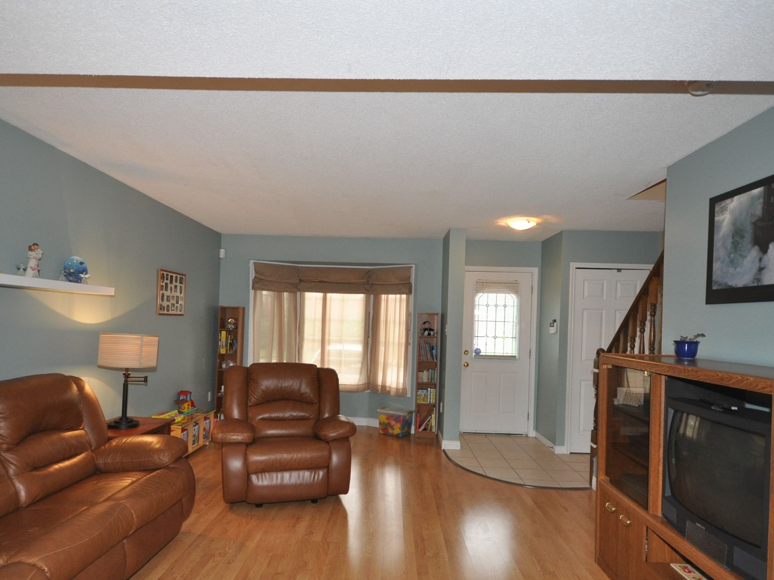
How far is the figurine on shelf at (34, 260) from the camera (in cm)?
292.8
